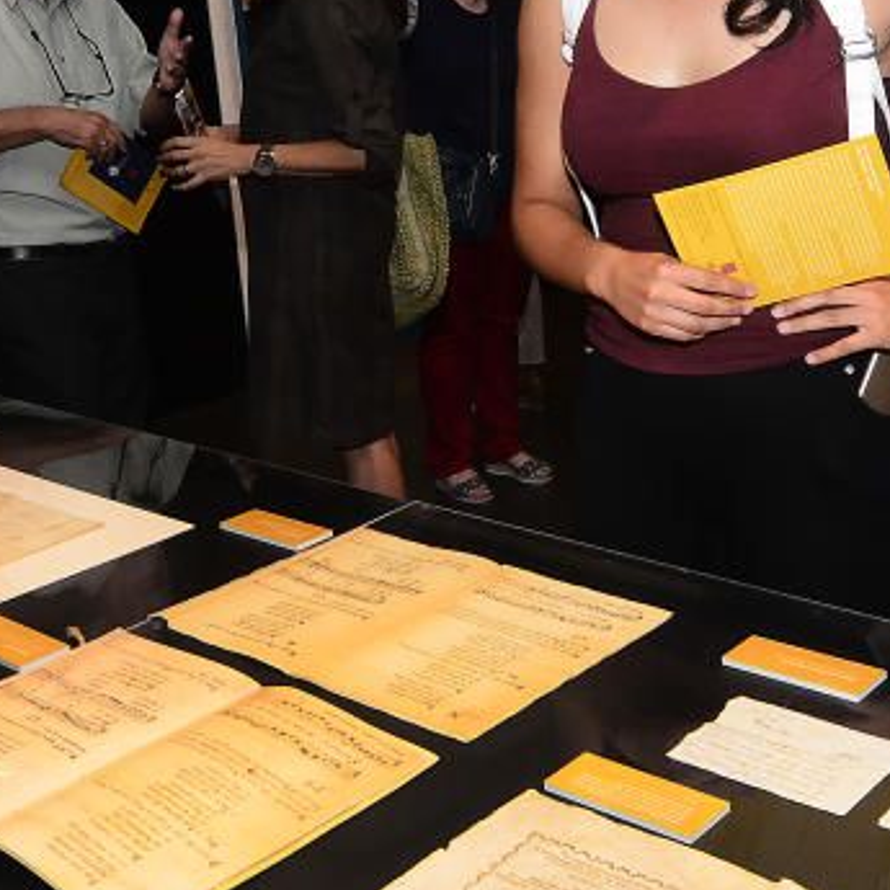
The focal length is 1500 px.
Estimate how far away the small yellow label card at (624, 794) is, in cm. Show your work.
Edge pixels: (555, 771), (716, 826)
Real size ≈ 11.7 cm
Apparent size = sqrt((716 - 555)^2 + (826 - 771)^2) = 170 px
Depth = focal length * real size / apparent size = 1500 * 11.7 / 170 = 103.2 cm
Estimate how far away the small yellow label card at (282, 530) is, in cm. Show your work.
Edge pixels: (219, 525), (332, 534)
Real size ≈ 11.8 cm
Apparent size = sqrt((332 - 219)^2 + (534 - 525)^2) = 113 px
Depth = focal length * real size / apparent size = 1500 * 11.8 / 113 = 156.6 cm
